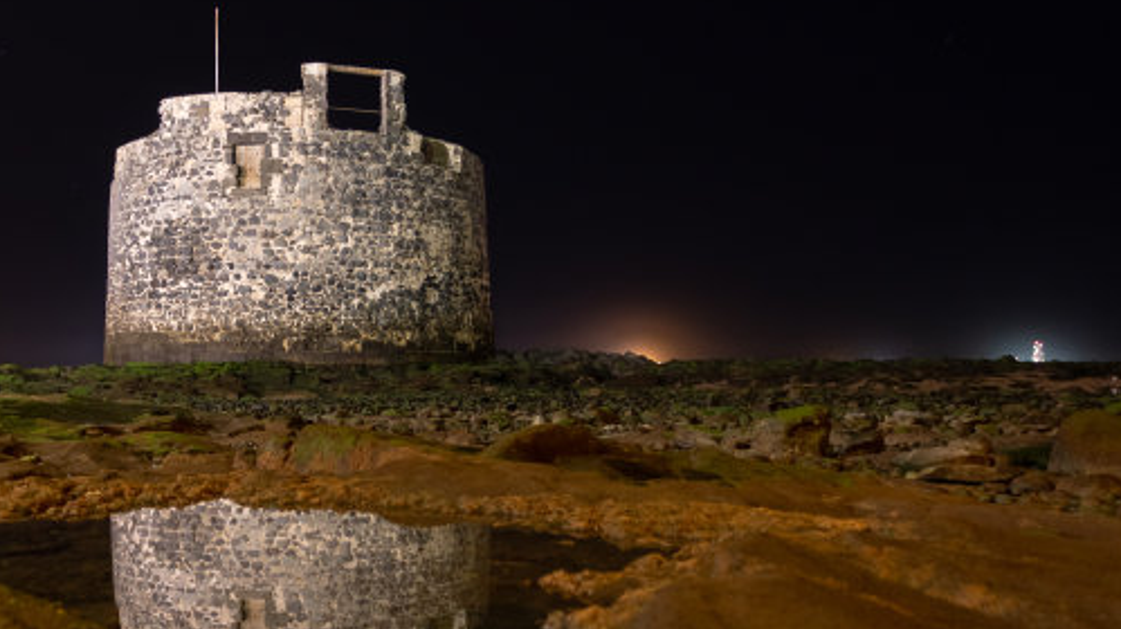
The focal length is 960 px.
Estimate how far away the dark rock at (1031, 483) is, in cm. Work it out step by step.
Edge pixels: (1007, 487), (1055, 483)
Real size: about 32.3 cm
Size in the image = sqrt((1055 - 1007)^2 + (487 - 483)^2) = 48 px
Depth = focal length * real size / size in the image = 960 * 32.3 / 48 = 646.0 cm
